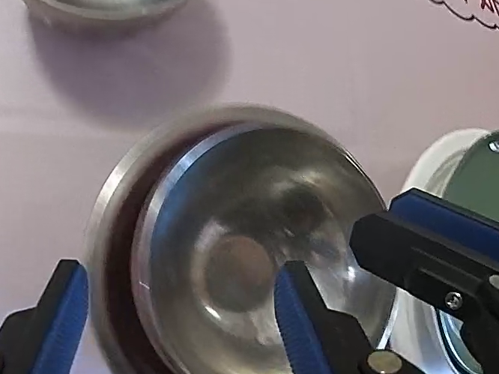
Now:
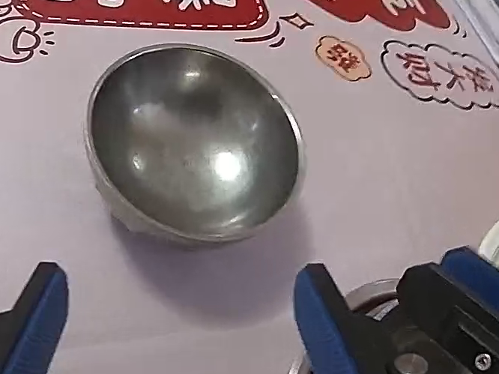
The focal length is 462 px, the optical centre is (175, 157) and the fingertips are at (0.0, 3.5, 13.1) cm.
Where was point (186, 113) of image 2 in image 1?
out of view
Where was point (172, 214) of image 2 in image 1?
out of view
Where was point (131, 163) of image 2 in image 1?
out of view
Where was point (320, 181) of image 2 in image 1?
[256, 22]
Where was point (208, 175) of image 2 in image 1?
out of view
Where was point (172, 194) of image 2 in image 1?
out of view
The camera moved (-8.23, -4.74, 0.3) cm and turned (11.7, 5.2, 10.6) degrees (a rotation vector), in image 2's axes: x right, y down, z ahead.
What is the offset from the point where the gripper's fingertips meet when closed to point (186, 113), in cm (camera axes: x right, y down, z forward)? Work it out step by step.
Match in image 1: out of view, so can't triangulate
Estimated depth ≈ 24.9 cm
Right of the camera = (x - centre x) × depth / focal length = (186 - 175) × 24.9 / 462 = 0.6 cm
Down from the camera = (y - centre y) × depth / focal length = (113 - 157) × 24.9 / 462 = -2.4 cm
From the fingertips = (right, down, depth) - fingertips = (0.6, -2.4, 24.9) - (0.0, 3.5, 13.1) = (0.6, -5.9, 11.8) cm
Is that point where the fingertips would close? no
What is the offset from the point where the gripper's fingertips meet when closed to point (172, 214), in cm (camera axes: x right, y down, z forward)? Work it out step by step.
Match in image 1: out of view, so can't triangulate
Estimated depth ≈ 22.0 cm
Right of the camera = (x - centre x) × depth / focal length = (172 - 175) × 22.0 / 462 = -0.1 cm
Down from the camera = (y - centre y) × depth / focal length = (214 - 157) × 22.0 / 462 = 2.7 cm
From the fingertips = (right, down, depth) - fingertips = (-0.1, 2.7, 22.0) - (0.0, 3.5, 13.1) = (-0.1, -0.8, 8.9) cm
Is that point where the fingertips would close? no
